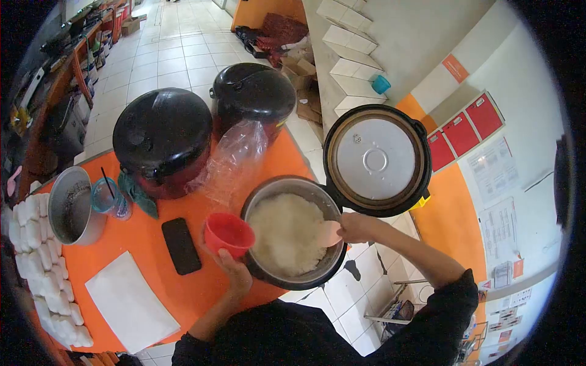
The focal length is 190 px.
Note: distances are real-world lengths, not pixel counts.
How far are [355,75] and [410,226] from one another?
2065mm

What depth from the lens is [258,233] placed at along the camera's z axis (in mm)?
405

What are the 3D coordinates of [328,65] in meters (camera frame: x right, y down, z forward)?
(0.451, -1.136, 1.540)

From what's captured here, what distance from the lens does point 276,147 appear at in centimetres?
58.0

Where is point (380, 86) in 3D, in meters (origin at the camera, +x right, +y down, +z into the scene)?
(1.180, -1.156, 1.820)

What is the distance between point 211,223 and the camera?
0.334 metres

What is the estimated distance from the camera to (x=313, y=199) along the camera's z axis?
472mm

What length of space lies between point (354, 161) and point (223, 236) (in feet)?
1.088

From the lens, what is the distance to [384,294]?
58.70 inches

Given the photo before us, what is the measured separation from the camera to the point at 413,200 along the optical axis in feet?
1.185

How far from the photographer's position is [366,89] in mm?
1838

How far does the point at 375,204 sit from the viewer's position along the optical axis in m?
0.426

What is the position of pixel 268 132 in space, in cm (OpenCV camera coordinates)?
(-4.0, -14.5, 53.4)

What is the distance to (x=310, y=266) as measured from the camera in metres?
0.400
